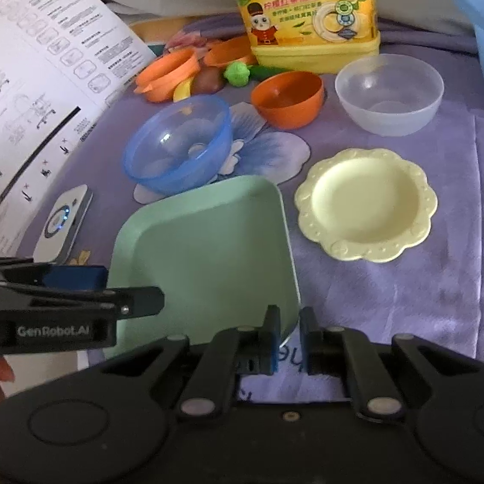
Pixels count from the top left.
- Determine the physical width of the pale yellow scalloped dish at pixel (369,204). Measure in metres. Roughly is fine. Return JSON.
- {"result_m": 0.10}
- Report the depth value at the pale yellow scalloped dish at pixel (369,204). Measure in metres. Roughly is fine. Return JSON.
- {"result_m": 0.22}
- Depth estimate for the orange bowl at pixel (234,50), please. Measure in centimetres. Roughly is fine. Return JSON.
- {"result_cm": 39}
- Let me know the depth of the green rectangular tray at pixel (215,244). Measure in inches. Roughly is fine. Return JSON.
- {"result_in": 8}
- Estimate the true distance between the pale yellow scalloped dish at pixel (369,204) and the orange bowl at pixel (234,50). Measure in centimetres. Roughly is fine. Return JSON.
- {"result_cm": 33}
